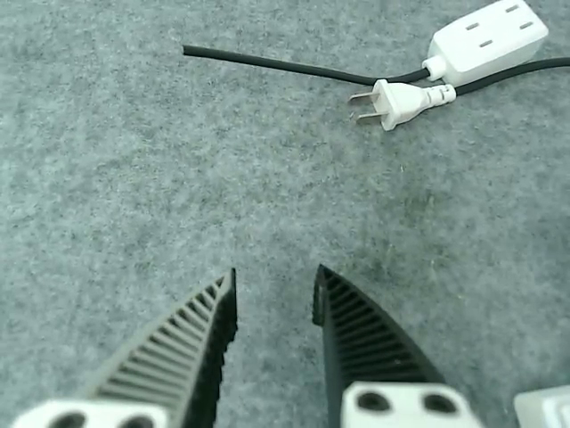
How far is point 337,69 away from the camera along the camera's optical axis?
0.18 metres

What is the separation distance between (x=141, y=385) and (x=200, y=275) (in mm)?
73

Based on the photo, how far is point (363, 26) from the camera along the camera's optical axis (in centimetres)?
18.3

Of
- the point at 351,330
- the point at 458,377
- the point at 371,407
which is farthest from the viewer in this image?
the point at 458,377

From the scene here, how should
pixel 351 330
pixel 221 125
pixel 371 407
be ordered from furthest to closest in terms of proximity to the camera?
1. pixel 221 125
2. pixel 351 330
3. pixel 371 407

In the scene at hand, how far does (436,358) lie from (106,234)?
0.13m

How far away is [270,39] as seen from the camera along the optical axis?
0.18 meters

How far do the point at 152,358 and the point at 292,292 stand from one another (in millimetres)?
71

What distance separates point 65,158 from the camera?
0.551ft

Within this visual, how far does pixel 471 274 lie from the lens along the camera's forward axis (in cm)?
15.5

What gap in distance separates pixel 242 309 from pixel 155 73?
10.9cm

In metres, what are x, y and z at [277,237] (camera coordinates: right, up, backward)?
(0.000, -0.011, -0.157)

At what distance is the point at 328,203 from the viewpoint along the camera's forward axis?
0.529ft

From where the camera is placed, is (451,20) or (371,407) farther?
(451,20)

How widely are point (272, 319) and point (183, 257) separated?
41mm

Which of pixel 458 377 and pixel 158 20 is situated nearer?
pixel 458 377

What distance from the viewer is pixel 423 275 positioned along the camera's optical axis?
6.08 inches

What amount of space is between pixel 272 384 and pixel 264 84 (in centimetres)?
12.1

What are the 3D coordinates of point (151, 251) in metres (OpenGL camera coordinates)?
(-0.048, -0.016, -0.156)

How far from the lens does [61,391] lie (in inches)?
5.51

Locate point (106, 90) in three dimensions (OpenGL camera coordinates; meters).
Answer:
(-0.074, 0.052, -0.178)

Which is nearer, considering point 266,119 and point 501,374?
point 501,374

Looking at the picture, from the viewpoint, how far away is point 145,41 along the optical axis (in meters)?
0.18
